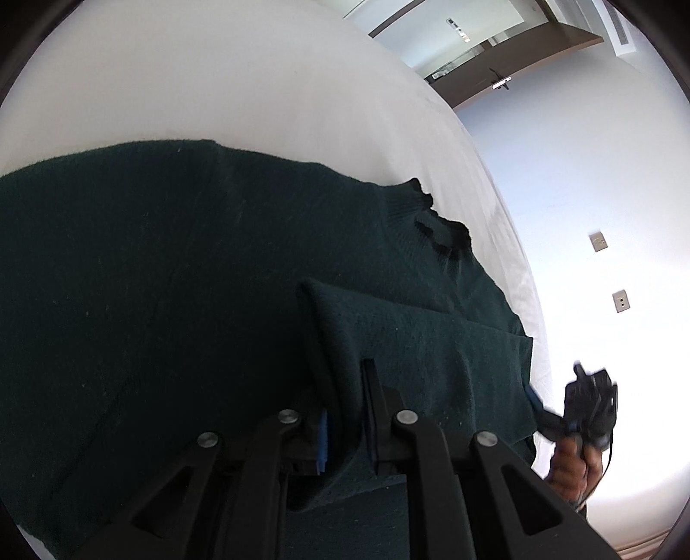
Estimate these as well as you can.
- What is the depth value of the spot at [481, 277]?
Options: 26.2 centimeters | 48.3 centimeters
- 26.2 centimeters
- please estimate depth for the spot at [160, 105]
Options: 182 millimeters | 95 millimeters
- 95 millimeters
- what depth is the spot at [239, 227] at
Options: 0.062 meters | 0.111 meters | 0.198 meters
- 0.111 meters
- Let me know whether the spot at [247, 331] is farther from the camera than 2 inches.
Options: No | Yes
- Yes
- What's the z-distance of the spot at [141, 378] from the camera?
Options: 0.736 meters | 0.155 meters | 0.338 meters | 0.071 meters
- 0.071 meters
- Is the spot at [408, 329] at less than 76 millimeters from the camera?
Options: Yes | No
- No
